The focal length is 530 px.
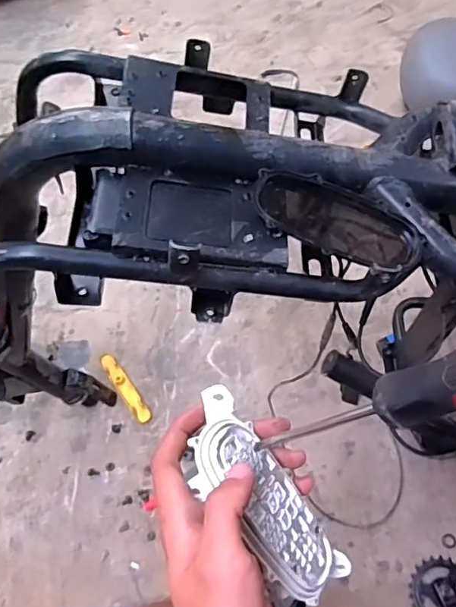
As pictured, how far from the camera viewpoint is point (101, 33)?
1.421 metres

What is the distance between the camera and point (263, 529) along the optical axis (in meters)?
0.310

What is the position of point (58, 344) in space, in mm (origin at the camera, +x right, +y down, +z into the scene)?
(-289, 72, 943)

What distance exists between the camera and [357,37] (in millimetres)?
1259

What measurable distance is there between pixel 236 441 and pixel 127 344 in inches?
25.80

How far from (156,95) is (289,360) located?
1.822 ft

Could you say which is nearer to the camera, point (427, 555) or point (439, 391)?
point (439, 391)

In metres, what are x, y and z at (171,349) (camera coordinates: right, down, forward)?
(-0.097, 0.081, 0.935)

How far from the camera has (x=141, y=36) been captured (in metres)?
1.396

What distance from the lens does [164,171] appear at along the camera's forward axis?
0.397 metres

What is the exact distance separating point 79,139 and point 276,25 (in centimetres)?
115.5

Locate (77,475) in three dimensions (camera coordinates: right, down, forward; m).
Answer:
(-0.232, 0.270, 0.850)

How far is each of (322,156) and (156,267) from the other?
0.153 metres

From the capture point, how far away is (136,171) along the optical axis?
1.296 feet

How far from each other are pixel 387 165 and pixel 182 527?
11.77 inches

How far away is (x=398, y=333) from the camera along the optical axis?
2.514ft

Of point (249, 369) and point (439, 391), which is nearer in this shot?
point (439, 391)

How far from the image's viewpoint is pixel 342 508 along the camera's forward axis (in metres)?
0.751

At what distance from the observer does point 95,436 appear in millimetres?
876

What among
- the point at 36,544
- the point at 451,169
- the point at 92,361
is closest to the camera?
the point at 451,169

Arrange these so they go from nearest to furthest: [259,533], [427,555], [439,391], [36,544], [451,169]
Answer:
[439,391], [259,533], [451,169], [427,555], [36,544]

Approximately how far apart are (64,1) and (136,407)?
1226mm

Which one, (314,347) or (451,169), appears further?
(314,347)
